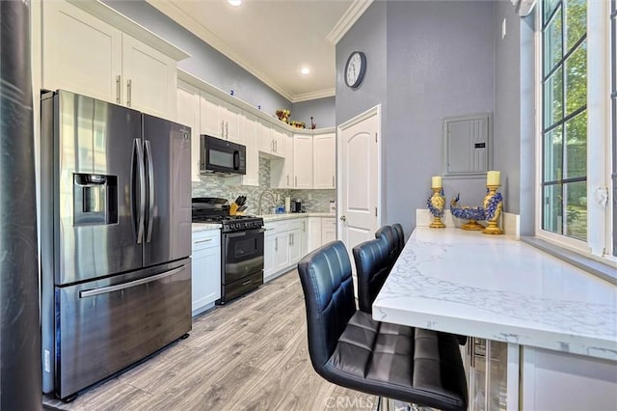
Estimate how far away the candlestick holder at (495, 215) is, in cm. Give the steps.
Endpoints: (492, 186), (492, 235)
True span ≈ 33.5 cm
Span in the image = 235 − 186 = 49 px
Focal length ≈ 280 px
Depth = focal length × true span ÷ span in the image = 280 × 33.5 ÷ 49 = 191.4 cm
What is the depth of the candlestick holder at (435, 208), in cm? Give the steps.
Endpoints: (436, 188), (436, 228)
True span ≈ 33.2 cm
Span in the image = 228 − 188 = 40 px
Depth = focal length × true span ÷ span in the image = 280 × 33.2 ÷ 40 = 232.4 cm
